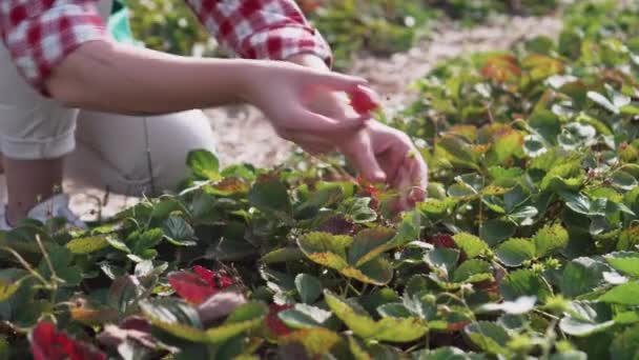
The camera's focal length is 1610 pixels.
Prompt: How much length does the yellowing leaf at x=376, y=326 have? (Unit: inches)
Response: Around 3.3 in, longest side.

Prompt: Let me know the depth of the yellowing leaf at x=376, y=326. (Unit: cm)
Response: Estimated at 134.4 cm.

